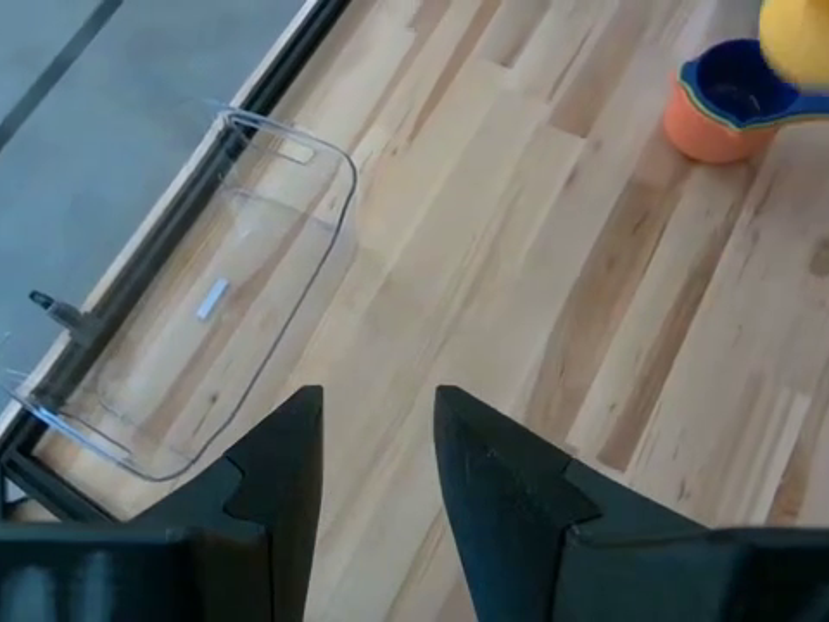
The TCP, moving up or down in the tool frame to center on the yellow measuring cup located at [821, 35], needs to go 0.091 meters up.
